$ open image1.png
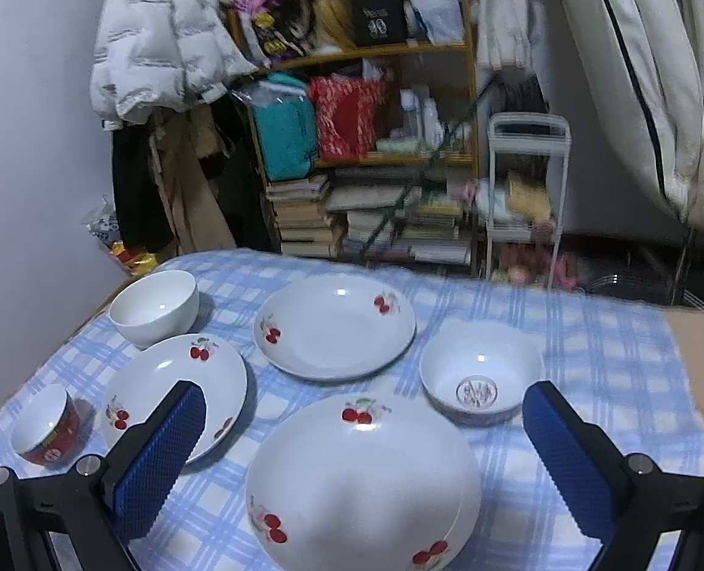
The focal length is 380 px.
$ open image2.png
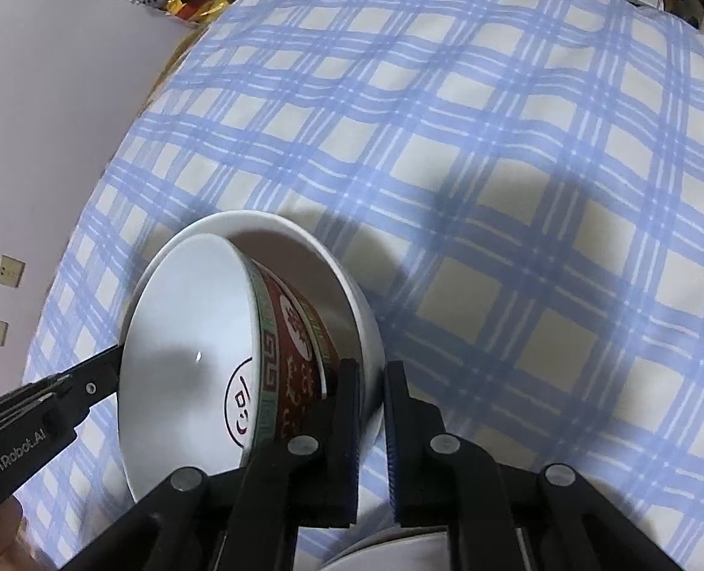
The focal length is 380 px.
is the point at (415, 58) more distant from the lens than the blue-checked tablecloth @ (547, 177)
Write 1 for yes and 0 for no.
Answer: 1
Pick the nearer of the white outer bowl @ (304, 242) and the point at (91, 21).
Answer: The white outer bowl @ (304, 242).
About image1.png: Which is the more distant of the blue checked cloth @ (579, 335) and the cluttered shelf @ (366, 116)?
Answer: The cluttered shelf.
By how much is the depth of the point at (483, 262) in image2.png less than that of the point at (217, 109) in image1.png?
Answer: 964 millimetres.
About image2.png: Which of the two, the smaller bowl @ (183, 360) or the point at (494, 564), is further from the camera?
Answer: The smaller bowl @ (183, 360).
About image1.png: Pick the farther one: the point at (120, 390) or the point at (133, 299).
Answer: The point at (133, 299).
